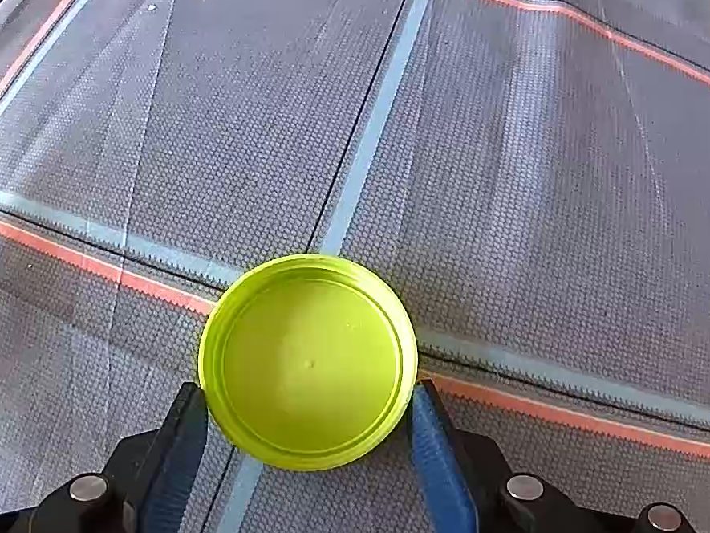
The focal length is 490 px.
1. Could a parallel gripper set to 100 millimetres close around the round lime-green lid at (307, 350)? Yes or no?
Yes
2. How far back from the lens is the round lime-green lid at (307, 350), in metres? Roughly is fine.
0.13 metres, roughly.
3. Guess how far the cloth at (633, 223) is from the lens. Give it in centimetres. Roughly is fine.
About 14 centimetres.
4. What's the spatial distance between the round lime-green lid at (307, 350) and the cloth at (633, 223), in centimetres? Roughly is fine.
Estimated: 12 centimetres.
